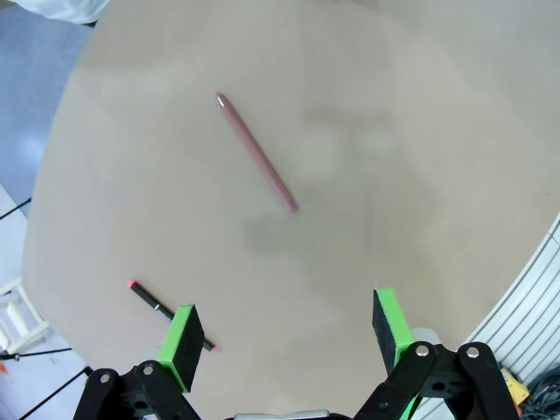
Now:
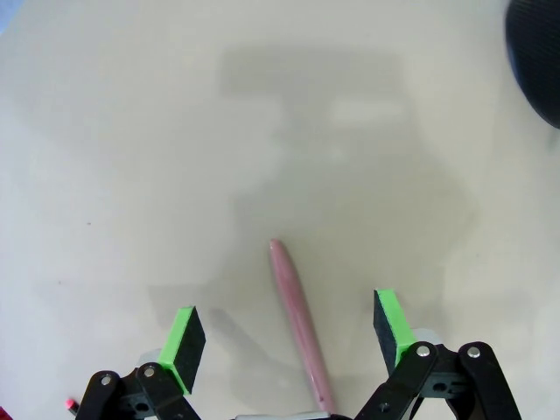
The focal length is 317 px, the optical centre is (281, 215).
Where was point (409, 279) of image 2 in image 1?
[285, 88]
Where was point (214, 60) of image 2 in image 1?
[178, 40]
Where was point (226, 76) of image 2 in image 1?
[184, 44]
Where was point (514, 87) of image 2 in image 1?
out of view
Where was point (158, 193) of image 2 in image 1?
[168, 99]
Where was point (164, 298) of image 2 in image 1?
[180, 150]
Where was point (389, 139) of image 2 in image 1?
[250, 36]
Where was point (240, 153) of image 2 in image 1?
[196, 68]
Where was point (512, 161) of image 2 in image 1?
[314, 17]
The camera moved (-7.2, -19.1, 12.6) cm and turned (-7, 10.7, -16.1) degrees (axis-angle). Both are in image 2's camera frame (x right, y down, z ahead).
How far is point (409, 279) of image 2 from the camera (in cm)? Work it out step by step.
In image 1: (285, 88)
Lens distortion: too large to triangulate
Depth by eye ≈ 14.8 cm
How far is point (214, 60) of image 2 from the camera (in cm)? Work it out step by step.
In image 1: (178, 40)
Lens distortion: too large to triangulate
Depth by eye ≈ 13.1 cm
